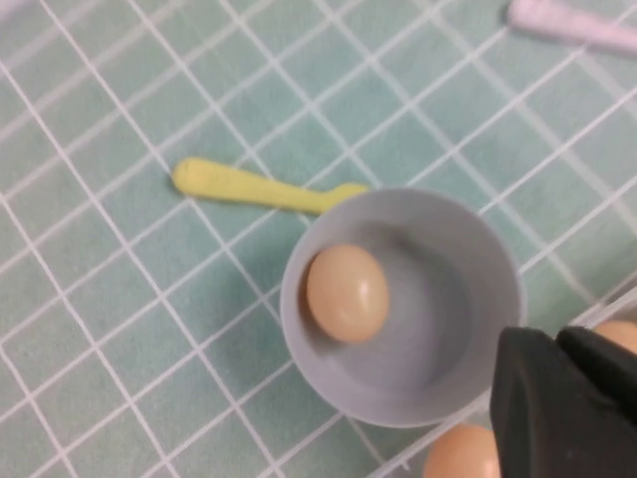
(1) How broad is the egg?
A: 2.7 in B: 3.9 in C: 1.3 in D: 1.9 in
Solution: D
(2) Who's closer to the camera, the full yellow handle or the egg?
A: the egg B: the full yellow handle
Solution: A
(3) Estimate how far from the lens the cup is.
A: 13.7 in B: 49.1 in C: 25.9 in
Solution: A
